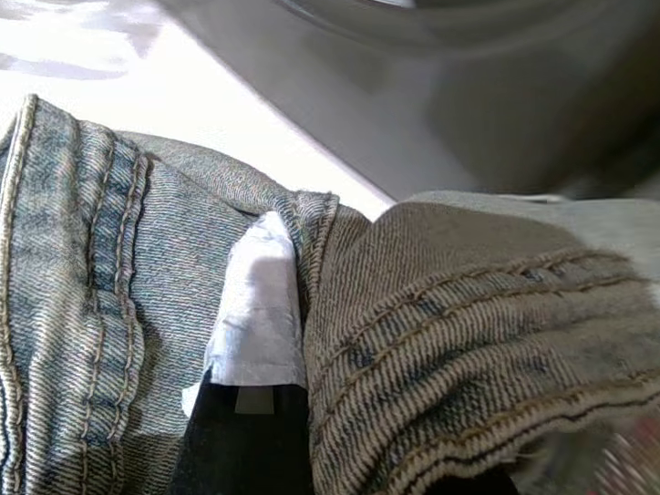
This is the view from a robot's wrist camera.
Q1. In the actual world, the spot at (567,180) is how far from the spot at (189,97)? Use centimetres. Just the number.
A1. 56.7

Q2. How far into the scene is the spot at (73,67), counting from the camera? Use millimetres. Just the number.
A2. 867

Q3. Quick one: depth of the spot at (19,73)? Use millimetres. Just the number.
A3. 863

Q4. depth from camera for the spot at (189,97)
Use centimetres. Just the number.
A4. 85.9

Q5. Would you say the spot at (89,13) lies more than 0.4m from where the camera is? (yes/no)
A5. yes

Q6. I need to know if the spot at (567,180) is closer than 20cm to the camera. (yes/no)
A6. no

